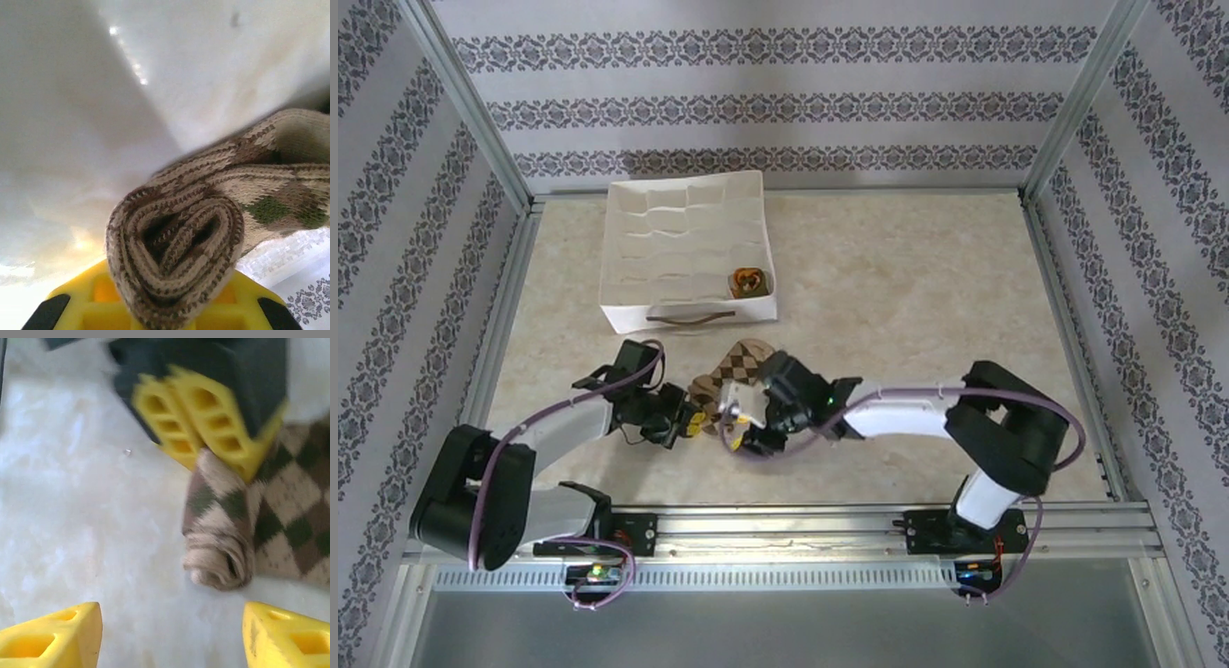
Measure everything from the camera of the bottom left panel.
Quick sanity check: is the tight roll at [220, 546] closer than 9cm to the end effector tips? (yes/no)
yes
